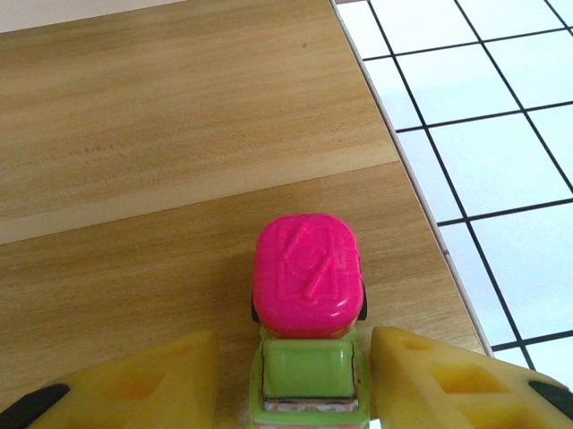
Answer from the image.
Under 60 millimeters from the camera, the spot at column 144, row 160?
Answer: no
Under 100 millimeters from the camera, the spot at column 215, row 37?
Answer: no
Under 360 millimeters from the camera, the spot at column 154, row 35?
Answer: yes
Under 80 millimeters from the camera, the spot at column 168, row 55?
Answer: no
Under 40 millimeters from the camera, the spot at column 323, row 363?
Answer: no
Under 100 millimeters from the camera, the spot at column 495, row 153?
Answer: no
